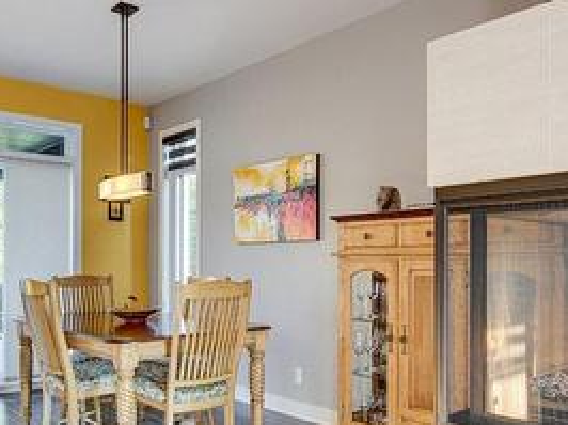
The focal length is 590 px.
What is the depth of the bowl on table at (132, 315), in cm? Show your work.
Opposite edges: (111, 313), (158, 311)
Physical size: about 30.0 cm
Apparent size = sqrt((158 - 111)^2 + (313 - 311)^2) = 47 px
Depth = focal length * physical size / apparent size = 590 * 30.0 / 47 = 376.6 cm
